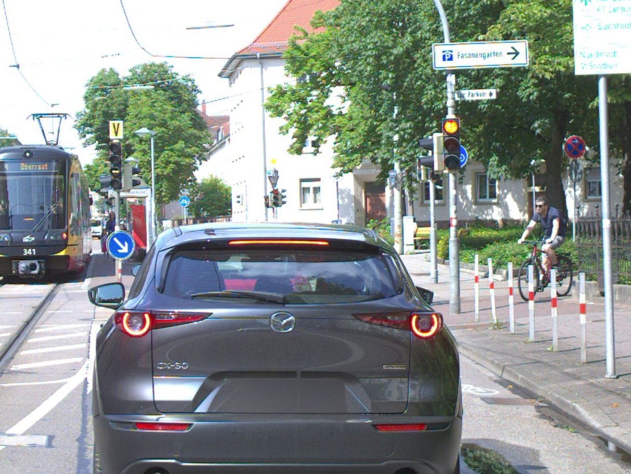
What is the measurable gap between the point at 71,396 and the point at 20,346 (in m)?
6.15

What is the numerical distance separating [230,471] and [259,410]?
322 millimetres

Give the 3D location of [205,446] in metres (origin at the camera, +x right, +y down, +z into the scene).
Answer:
(-0.49, 0.93, 8.02)

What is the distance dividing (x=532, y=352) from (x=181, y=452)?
12.3m

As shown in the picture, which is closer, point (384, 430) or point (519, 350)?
point (384, 430)

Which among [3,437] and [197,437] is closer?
[197,437]

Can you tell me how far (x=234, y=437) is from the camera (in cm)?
808

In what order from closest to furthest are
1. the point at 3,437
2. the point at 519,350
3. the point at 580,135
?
1. the point at 3,437
2. the point at 519,350
3. the point at 580,135

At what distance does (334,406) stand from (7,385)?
8816 mm

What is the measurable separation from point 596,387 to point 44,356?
258 inches

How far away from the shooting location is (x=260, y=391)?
26.9 feet

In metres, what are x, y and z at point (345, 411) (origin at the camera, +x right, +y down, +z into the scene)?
(0.14, 0.79, 8.19)

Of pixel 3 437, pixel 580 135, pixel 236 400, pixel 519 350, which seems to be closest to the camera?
pixel 236 400

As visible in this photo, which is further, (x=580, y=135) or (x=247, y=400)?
(x=580, y=135)

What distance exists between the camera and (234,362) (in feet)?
26.6

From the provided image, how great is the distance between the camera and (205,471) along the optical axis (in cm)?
804

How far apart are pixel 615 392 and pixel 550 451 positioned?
321cm

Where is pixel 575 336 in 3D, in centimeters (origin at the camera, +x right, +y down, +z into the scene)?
(316, 120, 2184)

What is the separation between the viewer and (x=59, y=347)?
21478 millimetres

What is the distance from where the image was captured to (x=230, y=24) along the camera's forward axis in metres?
62.6

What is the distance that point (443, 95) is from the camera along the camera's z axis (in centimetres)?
4721

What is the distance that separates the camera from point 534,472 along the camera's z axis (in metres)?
11.5

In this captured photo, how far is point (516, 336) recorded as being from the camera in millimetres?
22460
